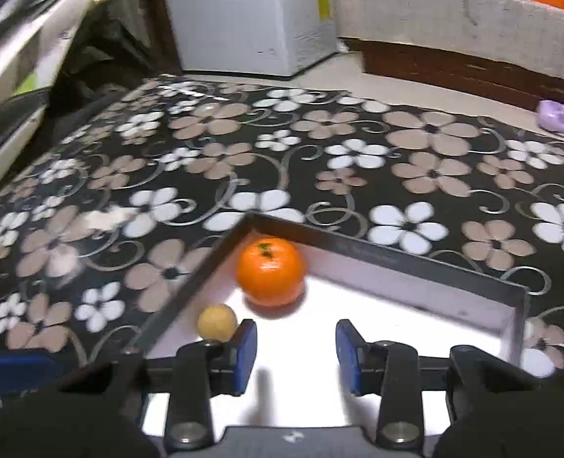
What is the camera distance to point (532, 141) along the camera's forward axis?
0.327 meters

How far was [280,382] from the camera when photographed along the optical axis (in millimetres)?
187

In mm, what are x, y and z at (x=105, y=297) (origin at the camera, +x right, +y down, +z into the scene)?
(-137, 52, 254)

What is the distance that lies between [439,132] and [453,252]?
0.177 m

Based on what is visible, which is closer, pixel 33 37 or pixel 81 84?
pixel 33 37

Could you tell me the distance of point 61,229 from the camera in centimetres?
32.9

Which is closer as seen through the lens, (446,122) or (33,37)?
(446,122)

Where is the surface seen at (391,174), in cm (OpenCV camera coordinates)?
(9.7, -4.9, 31.3)

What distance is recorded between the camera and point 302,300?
0.739 ft

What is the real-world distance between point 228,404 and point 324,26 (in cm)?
207.0

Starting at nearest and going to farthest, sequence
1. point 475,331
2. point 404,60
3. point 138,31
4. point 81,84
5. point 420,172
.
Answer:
point 475,331, point 420,172, point 81,84, point 404,60, point 138,31

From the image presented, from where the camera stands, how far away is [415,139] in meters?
0.352

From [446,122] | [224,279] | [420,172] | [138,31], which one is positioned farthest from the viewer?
[138,31]

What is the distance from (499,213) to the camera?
258 mm

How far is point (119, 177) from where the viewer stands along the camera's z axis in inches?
15.05

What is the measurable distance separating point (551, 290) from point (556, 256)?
36 mm

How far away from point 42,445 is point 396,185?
30.2 cm

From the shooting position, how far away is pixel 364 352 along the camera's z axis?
9.7 centimetres

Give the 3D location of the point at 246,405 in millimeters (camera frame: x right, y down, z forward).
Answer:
(-20, 95, 179)

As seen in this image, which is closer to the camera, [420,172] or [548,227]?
[548,227]

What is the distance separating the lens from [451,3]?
119.2cm

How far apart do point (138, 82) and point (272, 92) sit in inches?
40.09

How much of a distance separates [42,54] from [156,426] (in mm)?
1060
